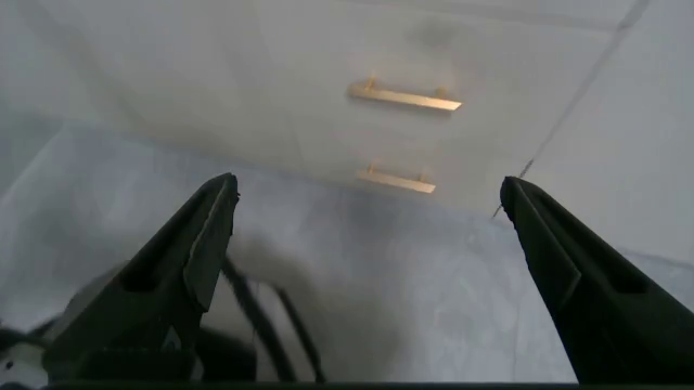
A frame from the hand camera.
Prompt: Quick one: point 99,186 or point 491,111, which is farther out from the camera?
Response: point 99,186

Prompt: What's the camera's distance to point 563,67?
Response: 39.2 cm

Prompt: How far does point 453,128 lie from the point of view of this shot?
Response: 53.8 cm

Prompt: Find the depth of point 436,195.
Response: 75.2 cm

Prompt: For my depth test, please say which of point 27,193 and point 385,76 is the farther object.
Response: point 27,193

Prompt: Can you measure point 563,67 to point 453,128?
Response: 17.0 cm

